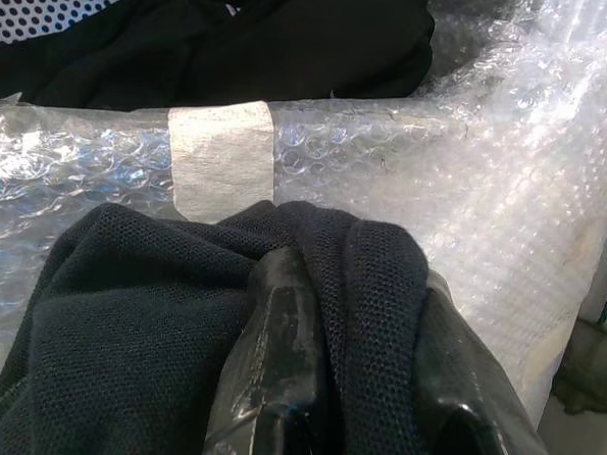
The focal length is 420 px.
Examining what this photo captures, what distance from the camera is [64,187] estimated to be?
111mm

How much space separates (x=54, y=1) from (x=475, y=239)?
27.5 centimetres

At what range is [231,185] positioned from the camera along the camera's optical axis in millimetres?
132

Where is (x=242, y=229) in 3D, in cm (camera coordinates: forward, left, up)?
(11.7, 1.7, 0.0)

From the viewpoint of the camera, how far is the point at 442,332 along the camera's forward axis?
0.200 feet

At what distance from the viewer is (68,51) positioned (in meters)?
0.232

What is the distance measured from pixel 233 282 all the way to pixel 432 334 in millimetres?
54

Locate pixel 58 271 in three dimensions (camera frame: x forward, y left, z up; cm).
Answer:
(10.0, 5.9, -1.1)

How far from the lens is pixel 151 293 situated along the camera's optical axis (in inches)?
3.75

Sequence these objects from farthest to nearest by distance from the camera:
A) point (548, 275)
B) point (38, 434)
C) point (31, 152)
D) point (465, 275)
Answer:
point (548, 275), point (465, 275), point (31, 152), point (38, 434)

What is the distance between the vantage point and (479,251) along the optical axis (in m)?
0.190

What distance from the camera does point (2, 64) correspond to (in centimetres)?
24.2

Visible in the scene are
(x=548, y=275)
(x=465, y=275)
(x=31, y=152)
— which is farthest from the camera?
(x=548, y=275)

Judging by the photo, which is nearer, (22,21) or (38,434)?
(38,434)

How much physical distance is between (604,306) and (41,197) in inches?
19.27

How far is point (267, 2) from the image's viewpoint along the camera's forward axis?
21.6 cm

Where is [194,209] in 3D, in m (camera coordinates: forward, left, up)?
(0.127, 0.034, 0.006)

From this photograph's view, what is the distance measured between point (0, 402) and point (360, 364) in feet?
0.263

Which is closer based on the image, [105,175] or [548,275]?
[105,175]

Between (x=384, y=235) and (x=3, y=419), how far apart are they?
0.263 feet

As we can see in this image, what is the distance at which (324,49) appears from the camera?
7.97 inches

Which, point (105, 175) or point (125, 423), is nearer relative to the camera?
point (125, 423)

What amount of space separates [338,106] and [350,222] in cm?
8.1
